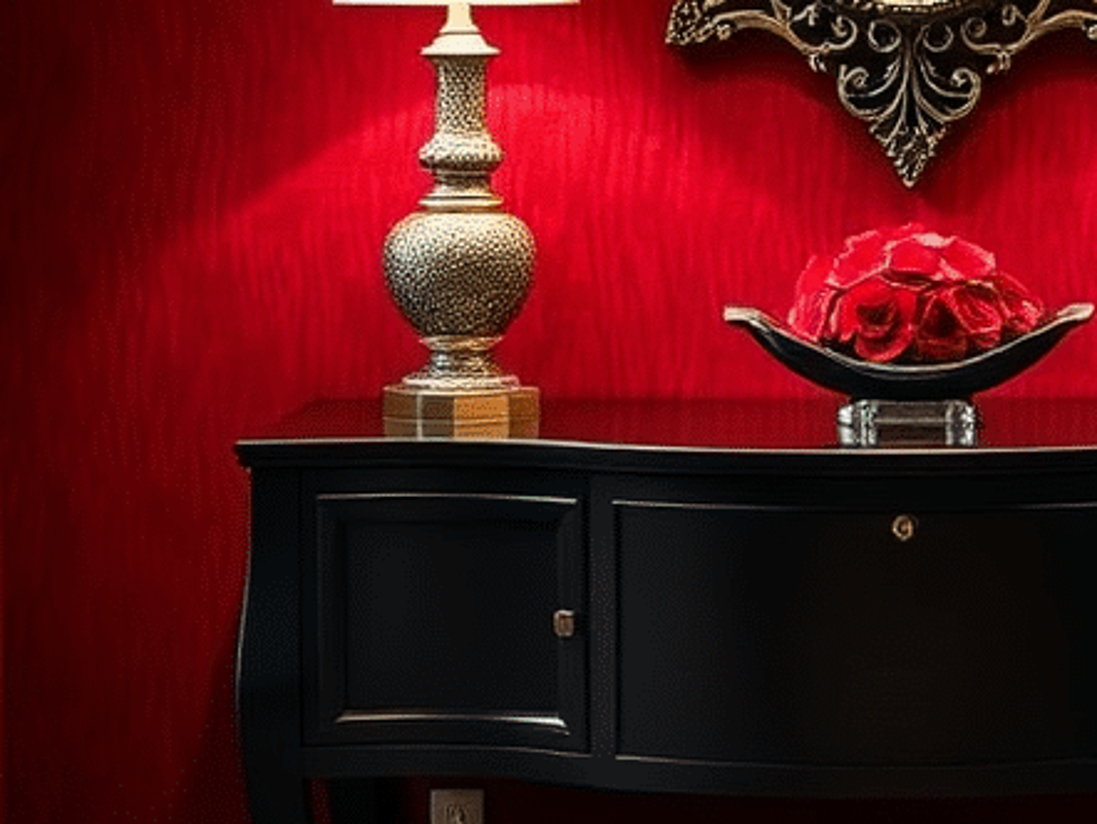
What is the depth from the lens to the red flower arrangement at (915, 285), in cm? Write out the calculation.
Edge pixels: (805, 267), (1034, 328)
Actual size across the view ≈ 26.3 cm
Apparent size = √((1034 - 805)² + (328 - 267)²) = 237 px
Focal length ≈ 3220 px
Depth = focal length × actual size / apparent size = 3220 × 26.3 / 237 = 357.3 cm
